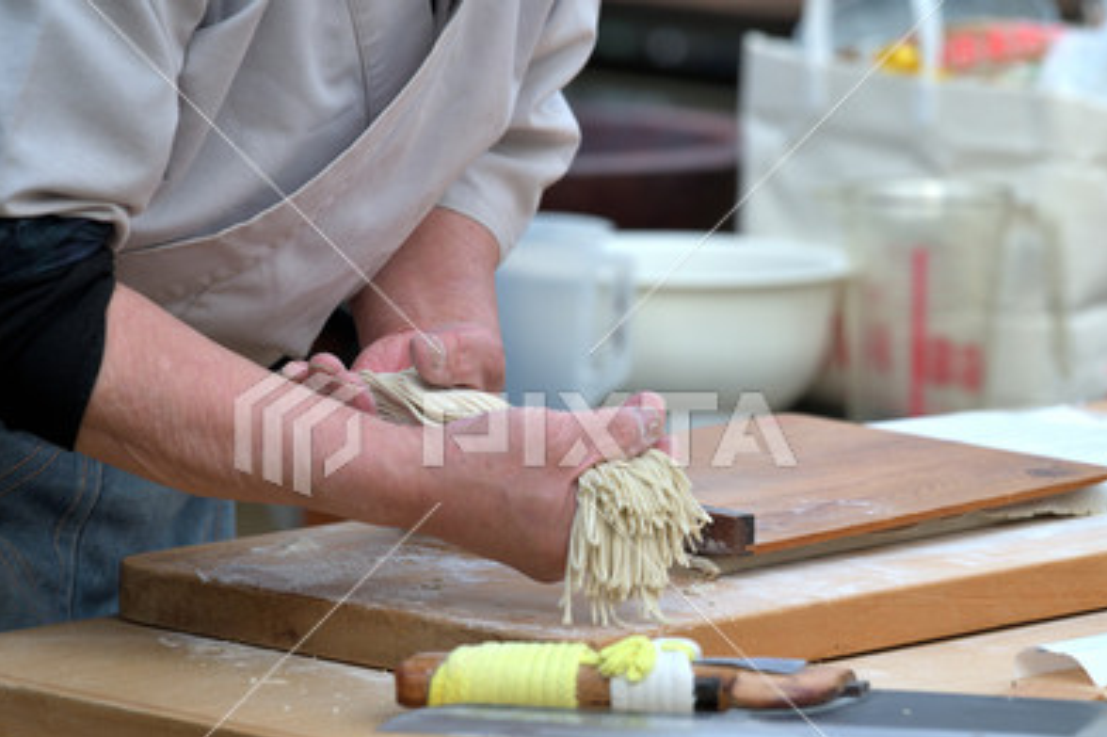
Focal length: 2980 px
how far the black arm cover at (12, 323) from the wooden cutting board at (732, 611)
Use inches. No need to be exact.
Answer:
16
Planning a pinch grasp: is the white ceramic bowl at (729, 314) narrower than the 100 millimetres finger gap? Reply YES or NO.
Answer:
NO
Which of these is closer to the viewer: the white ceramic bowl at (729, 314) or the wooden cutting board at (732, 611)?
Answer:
wooden cutting board
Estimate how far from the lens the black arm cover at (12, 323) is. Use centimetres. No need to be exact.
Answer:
155
